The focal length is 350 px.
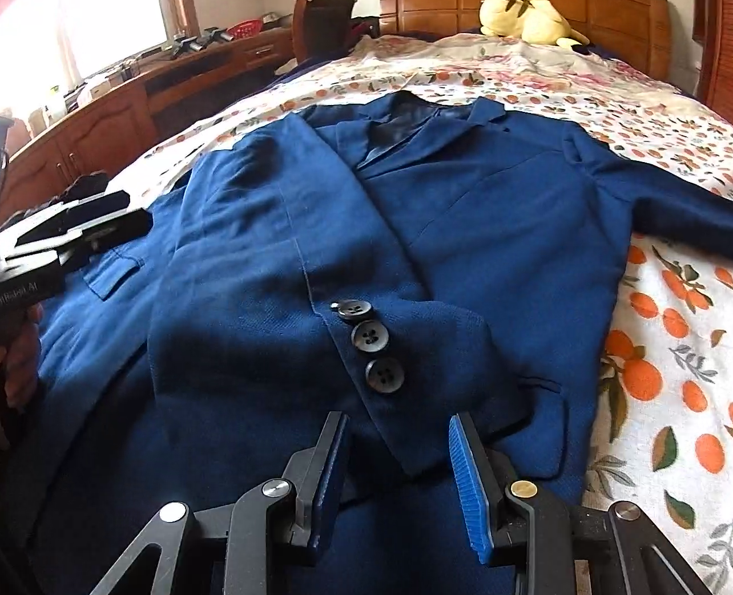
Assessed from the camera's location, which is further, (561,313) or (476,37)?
(476,37)

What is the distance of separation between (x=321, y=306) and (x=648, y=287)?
0.22 metres

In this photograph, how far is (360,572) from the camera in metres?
0.10

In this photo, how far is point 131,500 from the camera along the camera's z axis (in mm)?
122

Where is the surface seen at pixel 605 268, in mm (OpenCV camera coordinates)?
(157, -24, 196)

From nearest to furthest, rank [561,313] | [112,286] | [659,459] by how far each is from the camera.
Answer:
[659,459]
[561,313]
[112,286]

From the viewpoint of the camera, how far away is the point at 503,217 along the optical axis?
253 mm

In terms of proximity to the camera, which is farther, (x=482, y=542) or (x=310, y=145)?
(x=310, y=145)

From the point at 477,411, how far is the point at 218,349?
0.391ft

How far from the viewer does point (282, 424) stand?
5.47 inches

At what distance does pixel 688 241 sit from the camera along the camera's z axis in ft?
0.69

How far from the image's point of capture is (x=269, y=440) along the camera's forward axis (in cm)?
13.4

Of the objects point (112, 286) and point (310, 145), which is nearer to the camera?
point (112, 286)

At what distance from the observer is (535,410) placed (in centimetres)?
13.5

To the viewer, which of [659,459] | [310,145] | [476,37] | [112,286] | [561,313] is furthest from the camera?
[476,37]

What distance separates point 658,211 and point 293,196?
31.1 centimetres

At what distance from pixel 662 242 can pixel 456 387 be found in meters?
0.25

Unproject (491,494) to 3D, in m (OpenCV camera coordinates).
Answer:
(0.028, 0.044, 0.066)

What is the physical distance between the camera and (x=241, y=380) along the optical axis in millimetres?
150

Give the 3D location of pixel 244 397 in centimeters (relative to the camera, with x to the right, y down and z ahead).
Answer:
(-5.5, 4.3, 14.6)

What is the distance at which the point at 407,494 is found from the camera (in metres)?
0.12

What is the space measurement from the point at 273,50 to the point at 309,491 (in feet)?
6.49

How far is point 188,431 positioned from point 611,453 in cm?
19.3
